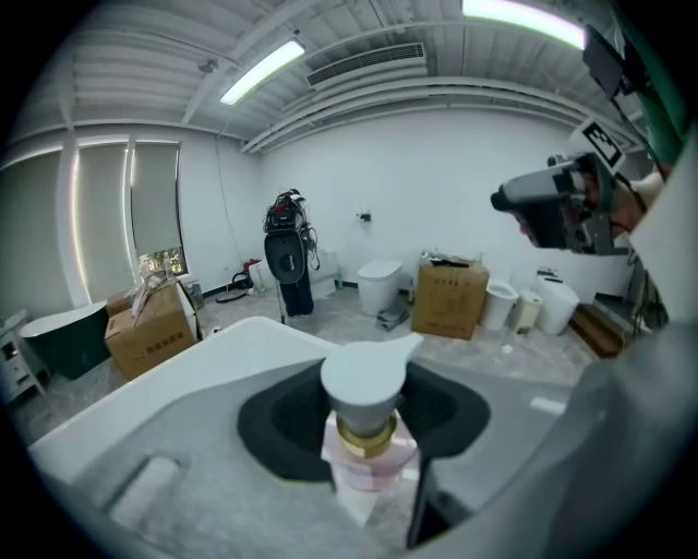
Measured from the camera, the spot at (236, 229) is 8 ft away.
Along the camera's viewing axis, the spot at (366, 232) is 7 ft out.
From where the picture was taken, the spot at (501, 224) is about 5 ft away.
